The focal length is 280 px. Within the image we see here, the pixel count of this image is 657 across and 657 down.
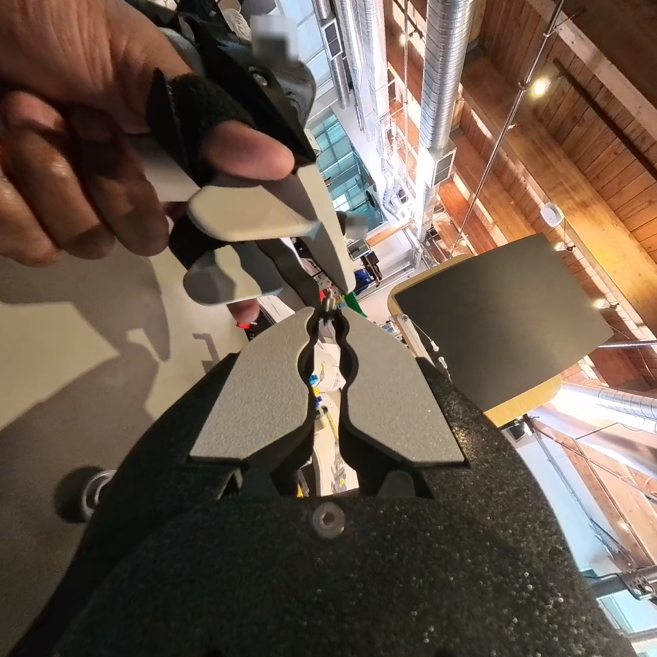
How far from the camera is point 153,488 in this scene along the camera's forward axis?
57 mm

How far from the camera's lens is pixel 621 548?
16.212 feet

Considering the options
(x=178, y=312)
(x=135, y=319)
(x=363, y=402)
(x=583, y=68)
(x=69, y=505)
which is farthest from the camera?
(x=583, y=68)

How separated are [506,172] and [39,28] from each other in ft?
17.309

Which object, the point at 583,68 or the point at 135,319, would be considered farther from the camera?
the point at 583,68

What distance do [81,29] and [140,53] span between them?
0.015 metres

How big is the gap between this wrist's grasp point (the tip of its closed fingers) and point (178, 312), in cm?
12.5

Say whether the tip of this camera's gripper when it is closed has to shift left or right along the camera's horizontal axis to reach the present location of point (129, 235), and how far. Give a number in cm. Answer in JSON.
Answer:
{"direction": "left", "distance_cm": 8.2}

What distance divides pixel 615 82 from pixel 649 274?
1.795 meters

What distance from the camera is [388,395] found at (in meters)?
0.081

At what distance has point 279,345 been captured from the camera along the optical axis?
100mm

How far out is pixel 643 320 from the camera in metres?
2.612

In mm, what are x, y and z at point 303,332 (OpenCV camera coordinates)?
(-10, 1, 107)

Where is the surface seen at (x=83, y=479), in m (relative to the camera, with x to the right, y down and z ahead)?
(-0.095, 0.059, 0.107)

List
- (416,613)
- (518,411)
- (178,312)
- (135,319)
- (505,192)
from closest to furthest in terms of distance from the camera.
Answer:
1. (416,613)
2. (135,319)
3. (178,312)
4. (518,411)
5. (505,192)

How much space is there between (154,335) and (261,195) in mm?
119

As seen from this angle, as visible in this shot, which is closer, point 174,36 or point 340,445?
point 340,445

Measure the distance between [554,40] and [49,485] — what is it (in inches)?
163.97

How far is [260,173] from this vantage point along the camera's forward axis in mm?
106

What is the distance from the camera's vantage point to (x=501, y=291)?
0.593m

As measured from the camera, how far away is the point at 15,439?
96 millimetres

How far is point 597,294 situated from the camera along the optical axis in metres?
3.521

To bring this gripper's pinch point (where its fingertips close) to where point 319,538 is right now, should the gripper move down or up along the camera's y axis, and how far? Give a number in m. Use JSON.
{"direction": "down", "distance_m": 0.045}

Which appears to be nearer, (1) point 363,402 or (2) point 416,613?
(2) point 416,613

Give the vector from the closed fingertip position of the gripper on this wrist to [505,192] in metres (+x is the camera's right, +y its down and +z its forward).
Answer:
(2.731, -2.093, 4.114)

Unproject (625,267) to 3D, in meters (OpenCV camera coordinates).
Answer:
(2.928, -0.605, 2.716)

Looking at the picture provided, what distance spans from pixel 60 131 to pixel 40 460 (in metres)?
0.117
